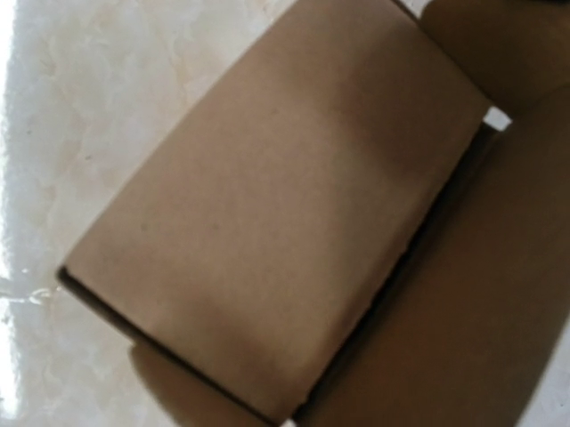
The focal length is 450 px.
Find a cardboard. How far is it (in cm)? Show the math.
Location: (242, 253)
Opposite edges: (186, 117), (397, 259)
Size in the image = sqrt((397 - 186)**2 + (259 - 117)**2) = 254 px
True size ~ 5.8 cm
Distance from the camera = focal length * true size / size in the image = 450 * 5.8 / 254 = 10.3 cm
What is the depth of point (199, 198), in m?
0.095
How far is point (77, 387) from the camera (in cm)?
18.7
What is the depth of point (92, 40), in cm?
18.9
